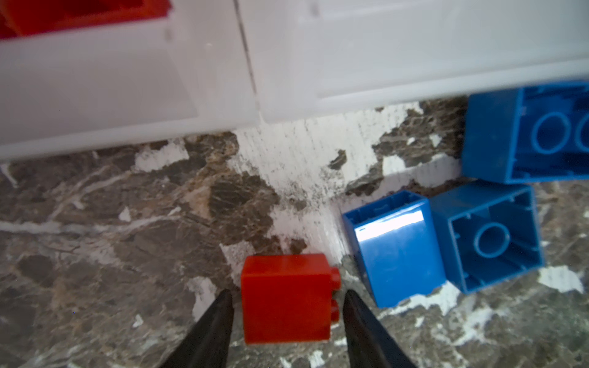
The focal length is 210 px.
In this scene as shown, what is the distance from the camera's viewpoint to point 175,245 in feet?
0.323

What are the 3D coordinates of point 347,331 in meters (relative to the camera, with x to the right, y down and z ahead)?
(0.026, 0.060, 0.090)

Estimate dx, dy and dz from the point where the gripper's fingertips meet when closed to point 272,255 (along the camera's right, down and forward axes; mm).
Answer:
(-6, -18, 6)

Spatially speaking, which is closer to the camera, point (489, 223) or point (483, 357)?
point (489, 223)

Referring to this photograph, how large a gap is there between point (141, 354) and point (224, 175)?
0.100 metres

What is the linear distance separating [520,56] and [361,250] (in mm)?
70

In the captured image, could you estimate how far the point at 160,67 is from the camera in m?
0.045

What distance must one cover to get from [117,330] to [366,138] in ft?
0.496

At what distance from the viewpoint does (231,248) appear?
3.91 inches

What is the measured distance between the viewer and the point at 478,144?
82 millimetres

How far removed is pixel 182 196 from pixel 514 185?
0.434ft

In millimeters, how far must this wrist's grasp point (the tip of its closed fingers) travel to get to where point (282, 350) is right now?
36

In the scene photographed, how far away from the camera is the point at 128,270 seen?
0.100 metres

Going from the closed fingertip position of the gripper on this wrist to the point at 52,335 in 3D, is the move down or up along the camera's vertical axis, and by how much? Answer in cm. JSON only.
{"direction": "down", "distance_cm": 2.1}

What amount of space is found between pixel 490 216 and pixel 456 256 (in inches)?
1.10

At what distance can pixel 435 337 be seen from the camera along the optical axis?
11.1 cm

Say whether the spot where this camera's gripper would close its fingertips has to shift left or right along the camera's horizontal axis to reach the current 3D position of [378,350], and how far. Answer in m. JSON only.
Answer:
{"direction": "right", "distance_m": 0.028}

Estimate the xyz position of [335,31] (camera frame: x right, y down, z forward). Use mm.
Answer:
(10, -29, 43)

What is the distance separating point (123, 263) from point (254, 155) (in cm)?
8.0

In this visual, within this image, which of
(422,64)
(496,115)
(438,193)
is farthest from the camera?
(438,193)

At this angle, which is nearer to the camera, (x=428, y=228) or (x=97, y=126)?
(x=97, y=126)

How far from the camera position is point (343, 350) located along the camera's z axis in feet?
0.364

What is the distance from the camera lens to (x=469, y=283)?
8.2cm

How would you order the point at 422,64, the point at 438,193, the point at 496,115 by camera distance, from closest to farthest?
1. the point at 422,64
2. the point at 496,115
3. the point at 438,193

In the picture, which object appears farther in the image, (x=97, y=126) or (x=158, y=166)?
(x=158, y=166)

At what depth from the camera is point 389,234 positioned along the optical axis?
83 mm

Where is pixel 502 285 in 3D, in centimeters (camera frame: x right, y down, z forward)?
(11.1, 4.9, 10.7)
